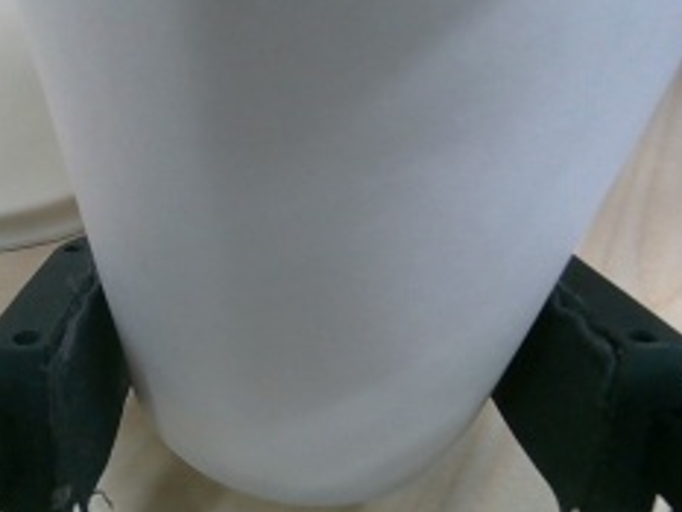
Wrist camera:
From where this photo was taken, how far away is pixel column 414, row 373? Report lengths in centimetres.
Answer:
7.0
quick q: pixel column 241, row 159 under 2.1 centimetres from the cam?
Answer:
No.
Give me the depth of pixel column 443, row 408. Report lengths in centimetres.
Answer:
7.9
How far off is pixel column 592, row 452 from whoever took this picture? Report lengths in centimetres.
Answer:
7.6
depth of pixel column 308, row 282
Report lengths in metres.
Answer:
0.057
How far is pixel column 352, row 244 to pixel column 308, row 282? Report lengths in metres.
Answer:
0.006
